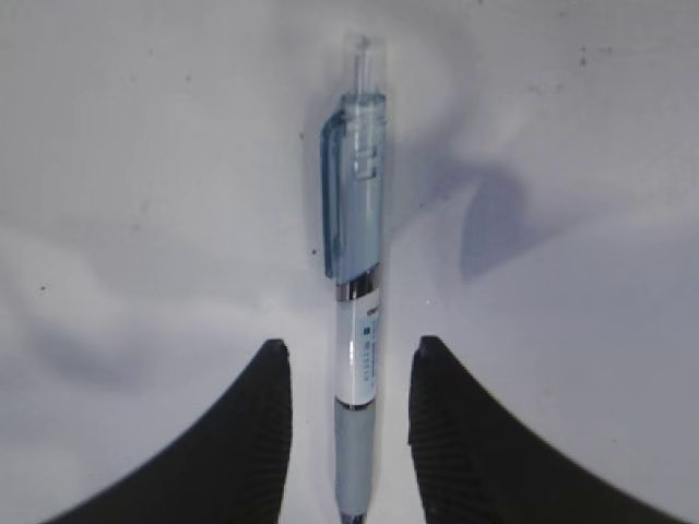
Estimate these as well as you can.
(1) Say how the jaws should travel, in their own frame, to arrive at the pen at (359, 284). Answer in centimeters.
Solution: 0.4 centimeters to the right, 0.6 centimeters up, 2.2 centimeters forward.
